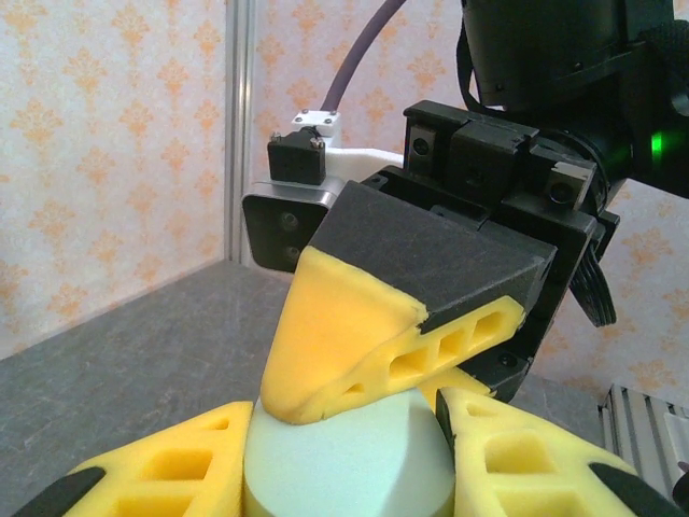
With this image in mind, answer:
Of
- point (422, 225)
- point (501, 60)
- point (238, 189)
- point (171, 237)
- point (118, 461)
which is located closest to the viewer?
point (118, 461)

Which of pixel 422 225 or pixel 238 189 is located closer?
pixel 422 225

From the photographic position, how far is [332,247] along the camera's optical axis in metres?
0.10

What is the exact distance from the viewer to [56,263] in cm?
58.3

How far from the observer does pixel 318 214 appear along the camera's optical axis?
0.17 m

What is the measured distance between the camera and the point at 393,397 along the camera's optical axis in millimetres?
91

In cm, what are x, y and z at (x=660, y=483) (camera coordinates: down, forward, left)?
(25.7, 48.4, -36.9)

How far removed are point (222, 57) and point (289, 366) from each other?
0.78 metres

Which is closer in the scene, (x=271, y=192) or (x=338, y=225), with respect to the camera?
(x=338, y=225)

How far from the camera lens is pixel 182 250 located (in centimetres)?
79.0

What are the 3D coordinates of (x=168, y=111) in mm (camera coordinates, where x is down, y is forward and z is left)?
(-238, 678, 275)

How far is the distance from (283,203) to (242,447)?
0.11 meters

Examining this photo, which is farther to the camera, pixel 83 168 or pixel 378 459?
pixel 83 168

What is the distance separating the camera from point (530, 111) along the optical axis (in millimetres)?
174

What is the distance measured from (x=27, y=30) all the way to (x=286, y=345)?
593mm

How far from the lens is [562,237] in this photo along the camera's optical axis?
113 millimetres

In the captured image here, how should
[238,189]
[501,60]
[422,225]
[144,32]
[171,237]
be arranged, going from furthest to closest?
1. [238,189]
2. [171,237]
3. [144,32]
4. [501,60]
5. [422,225]

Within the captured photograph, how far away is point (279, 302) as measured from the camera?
0.75 meters

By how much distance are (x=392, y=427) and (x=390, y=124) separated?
653mm

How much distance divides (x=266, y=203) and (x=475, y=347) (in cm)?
10.5

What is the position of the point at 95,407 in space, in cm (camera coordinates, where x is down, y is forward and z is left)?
(17.1, 48.4, 28.2)

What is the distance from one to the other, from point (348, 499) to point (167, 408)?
49.6 centimetres

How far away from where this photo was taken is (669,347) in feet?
1.95
